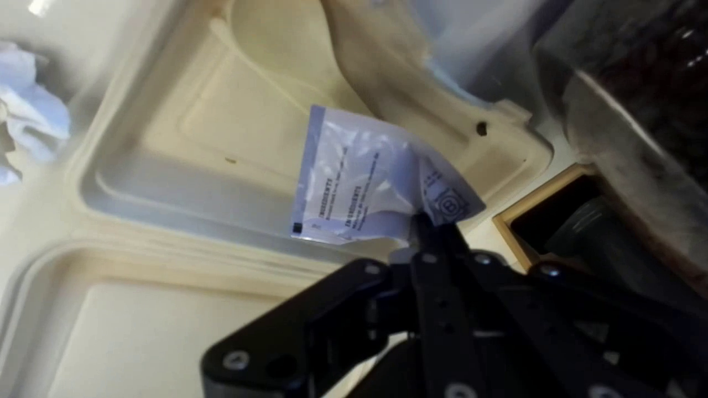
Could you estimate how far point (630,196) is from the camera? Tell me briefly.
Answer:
The camera's distance to point (630,196) comes out to 7.3 inches.
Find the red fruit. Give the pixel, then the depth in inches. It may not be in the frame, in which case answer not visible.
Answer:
not visible
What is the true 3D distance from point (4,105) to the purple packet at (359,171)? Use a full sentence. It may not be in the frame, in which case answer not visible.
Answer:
Measured in 3D, the distance from point (4,105) to the purple packet at (359,171) is 4.7 inches.
